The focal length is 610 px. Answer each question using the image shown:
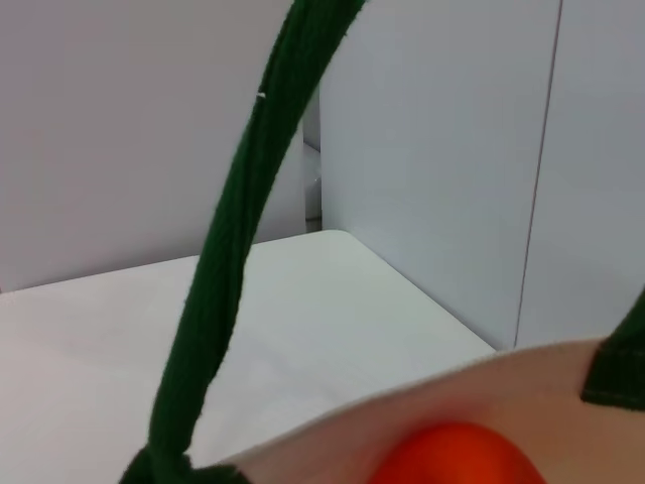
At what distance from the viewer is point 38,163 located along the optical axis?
656 mm

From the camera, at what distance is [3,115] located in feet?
2.047

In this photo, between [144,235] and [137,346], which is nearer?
[137,346]

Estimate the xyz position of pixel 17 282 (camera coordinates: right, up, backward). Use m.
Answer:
(-0.347, -0.044, -0.685)

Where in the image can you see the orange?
(459, 459)

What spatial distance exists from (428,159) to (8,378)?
42.1 centimetres

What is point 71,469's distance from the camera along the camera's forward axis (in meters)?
0.418

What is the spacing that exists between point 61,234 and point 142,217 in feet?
0.292

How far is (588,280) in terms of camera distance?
1.411ft

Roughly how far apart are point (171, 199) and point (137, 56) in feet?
0.546

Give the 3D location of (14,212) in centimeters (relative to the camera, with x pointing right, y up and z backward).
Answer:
(-33.8, 3.4, -66.2)

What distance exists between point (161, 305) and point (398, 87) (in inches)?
12.90

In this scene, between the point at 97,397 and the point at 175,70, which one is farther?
the point at 175,70

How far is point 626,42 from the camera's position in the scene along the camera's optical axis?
0.366 meters

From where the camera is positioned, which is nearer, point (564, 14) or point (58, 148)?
point (564, 14)

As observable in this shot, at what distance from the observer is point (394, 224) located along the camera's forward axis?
2.216 ft

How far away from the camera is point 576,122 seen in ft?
1.355

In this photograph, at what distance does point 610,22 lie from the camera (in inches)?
14.72
